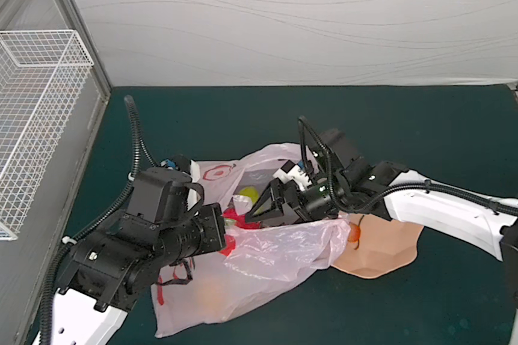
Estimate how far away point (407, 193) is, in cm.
60.6
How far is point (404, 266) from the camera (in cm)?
84.5
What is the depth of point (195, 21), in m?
1.108
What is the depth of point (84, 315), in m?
0.438
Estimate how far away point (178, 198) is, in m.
0.537
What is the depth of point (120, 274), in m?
0.455
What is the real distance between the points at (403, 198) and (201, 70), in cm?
79.8
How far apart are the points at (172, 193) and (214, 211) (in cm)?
10.5
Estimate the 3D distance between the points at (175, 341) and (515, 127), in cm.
97.7
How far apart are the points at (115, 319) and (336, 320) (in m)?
0.498
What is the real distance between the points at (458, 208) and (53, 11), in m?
0.985
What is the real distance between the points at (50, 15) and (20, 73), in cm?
26.0
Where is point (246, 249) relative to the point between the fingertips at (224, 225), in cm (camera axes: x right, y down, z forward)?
4.0, 3.4, -2.0
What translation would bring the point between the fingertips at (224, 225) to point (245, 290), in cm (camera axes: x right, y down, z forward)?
3.9, 9.8, -2.6
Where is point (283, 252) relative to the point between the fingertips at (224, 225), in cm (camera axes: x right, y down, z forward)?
9.9, 3.9, -2.2
